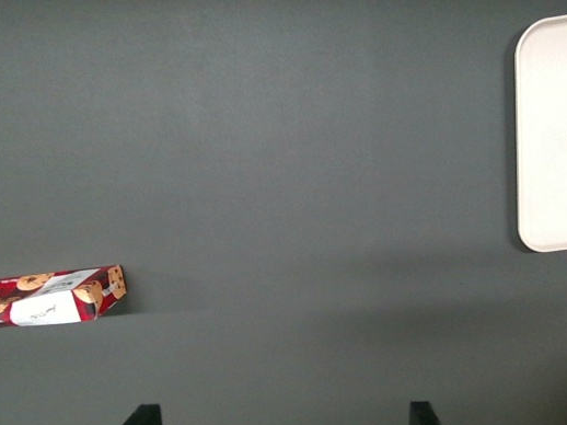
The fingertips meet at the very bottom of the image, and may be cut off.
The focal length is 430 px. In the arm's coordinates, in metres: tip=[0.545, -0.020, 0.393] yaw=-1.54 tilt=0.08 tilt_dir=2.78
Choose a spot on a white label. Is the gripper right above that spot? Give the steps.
White label: pixel (37, 301)
Where the gripper would land: (311, 237)
Gap right in the picture ≈ -0.311 m
Gap up in the picture ≈ -0.057 m
Picture right, in the arm's axes = (cos(yaw), sin(yaw)) = (cos(-1.54), sin(-1.54)) = (0.031, -1.000)
Picture up, in the arm's axes = (-sin(yaw), cos(yaw)) = (1.000, 0.031)
Move = gap right * picture right + gap up * picture up = -0.311 * (0.031, -1.000) + (-0.057) * (1.000, 0.031) = (-0.067, 0.309) m
New position = tip + move = (0.545, -0.020) + (-0.067, 0.309) = (0.478, 0.289) m
Length of the move = sqrt((-0.067)^2 + 0.309^2) = 0.316 m
Lined up (within 0.02 m)? 0.316 >= 0.02, so no
